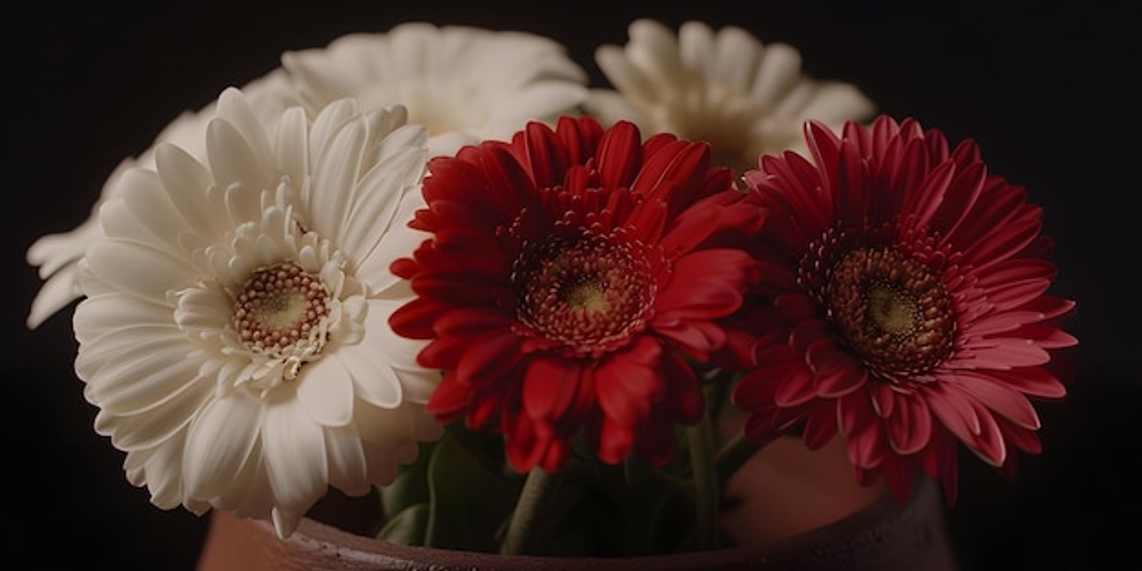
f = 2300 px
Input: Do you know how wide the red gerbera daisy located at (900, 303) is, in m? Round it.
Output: 0.10m
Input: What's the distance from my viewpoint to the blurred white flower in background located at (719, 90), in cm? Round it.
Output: 72cm
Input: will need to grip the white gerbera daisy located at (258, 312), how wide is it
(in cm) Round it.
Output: 10cm
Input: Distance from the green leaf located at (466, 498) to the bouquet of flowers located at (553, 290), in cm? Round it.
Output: 10cm
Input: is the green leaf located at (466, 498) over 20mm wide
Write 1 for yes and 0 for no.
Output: 1
